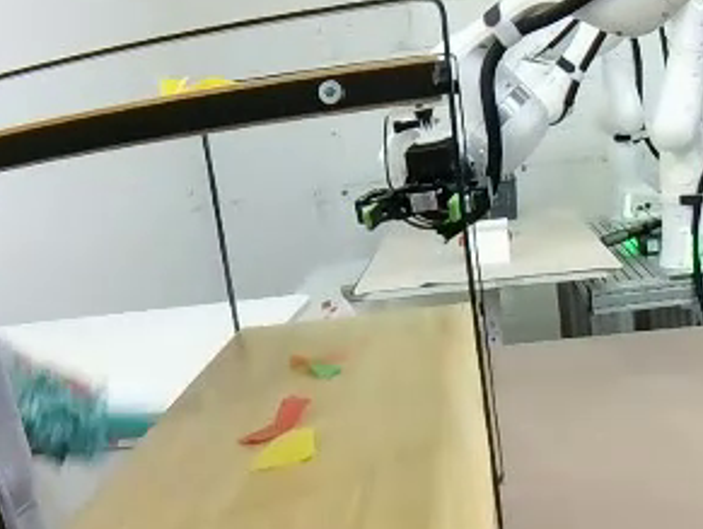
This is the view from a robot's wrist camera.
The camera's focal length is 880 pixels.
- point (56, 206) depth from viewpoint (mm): 2384
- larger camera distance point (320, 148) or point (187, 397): point (320, 148)
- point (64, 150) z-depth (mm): 294
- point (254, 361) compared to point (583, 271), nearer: point (254, 361)
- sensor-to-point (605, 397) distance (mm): 879
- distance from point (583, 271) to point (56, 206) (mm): 1445
